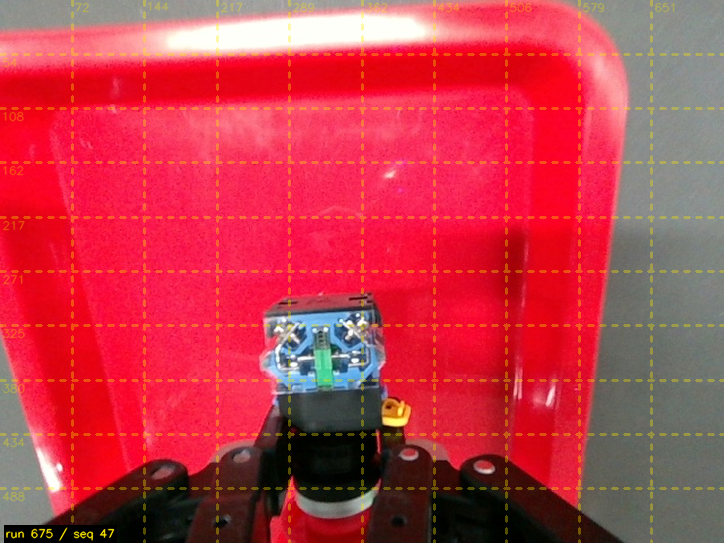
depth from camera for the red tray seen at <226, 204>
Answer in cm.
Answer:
20.4 centimeters
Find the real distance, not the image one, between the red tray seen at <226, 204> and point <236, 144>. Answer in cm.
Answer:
2.8 centimeters
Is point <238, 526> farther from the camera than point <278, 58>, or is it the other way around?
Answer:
point <278, 58>
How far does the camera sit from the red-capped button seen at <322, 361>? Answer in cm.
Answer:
12.9 centimeters
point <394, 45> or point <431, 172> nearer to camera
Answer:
point <394, 45>
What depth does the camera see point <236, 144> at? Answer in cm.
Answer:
19.6 centimeters
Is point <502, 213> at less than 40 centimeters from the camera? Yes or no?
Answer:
yes
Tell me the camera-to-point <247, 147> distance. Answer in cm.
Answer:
19.6 centimeters
